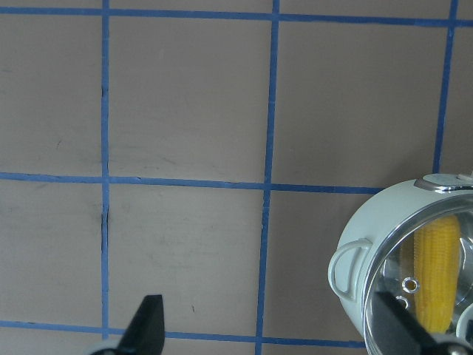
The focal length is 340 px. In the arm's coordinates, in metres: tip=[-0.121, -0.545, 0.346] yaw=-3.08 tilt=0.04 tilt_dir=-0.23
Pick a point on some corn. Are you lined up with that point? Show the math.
Corn: at (437, 239)
Where the gripper would land: (256, 195)
Offset right in the image ≈ 0.213 m
Offset up in the image ≈ -0.040 m
Image right, in the arm's axes = (cos(yaw), sin(yaw)) = (cos(-3.08), sin(-3.08)) = (-0.998, -0.062)
Image up, in the arm's axes = (-sin(yaw), cos(yaw)) = (0.062, -0.998)
Move = offset right * image right + offset up * image up = 0.213 * (-0.998, -0.062) + (-0.040) * (0.062, -0.998) = (-0.215, 0.027) m
Goal = tip + move = (-0.121, -0.545) + (-0.215, 0.027) = (-0.336, -0.518) m
Length of the move = sqrt((-0.215)^2 + 0.027^2) = 0.217 m
Lined up (within 0.02 m)? 0.217 >= 0.02, so no
